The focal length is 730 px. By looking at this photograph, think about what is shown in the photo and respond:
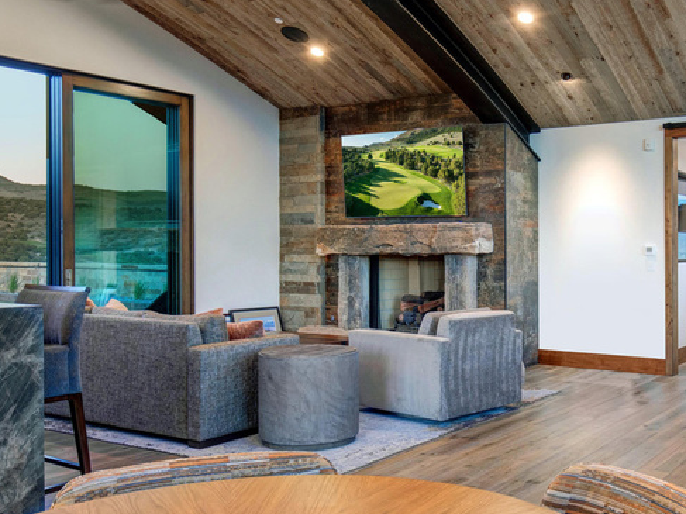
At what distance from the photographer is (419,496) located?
1.30 metres

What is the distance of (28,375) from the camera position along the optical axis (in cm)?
289

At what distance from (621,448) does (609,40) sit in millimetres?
3143

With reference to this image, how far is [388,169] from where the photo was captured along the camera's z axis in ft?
24.5

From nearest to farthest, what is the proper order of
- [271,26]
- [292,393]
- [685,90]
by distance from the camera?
[292,393] < [685,90] < [271,26]

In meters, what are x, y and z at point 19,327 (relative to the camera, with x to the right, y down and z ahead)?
(-1.10, 0.25, 2.86)

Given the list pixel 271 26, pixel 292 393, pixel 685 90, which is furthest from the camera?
pixel 271 26

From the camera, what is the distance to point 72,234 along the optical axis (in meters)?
6.66

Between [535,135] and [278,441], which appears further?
[535,135]

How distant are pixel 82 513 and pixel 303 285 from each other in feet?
22.2

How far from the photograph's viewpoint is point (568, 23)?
5.30 m

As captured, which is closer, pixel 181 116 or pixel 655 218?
pixel 655 218

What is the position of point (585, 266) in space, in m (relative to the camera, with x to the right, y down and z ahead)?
(2.37, 0.10, 6.82)

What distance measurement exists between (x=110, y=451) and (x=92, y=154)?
10.7ft

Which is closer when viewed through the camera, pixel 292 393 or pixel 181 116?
pixel 292 393

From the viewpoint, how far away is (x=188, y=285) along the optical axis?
292 inches

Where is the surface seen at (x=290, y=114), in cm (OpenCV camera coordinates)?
(-52, -156, 824)

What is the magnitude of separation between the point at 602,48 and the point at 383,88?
2.40 meters

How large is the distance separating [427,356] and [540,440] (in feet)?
3.02

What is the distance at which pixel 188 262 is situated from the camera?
292 inches

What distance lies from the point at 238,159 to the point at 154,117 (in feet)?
3.04

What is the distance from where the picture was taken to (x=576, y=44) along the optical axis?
5.54 metres

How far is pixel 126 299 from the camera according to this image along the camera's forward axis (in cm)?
716
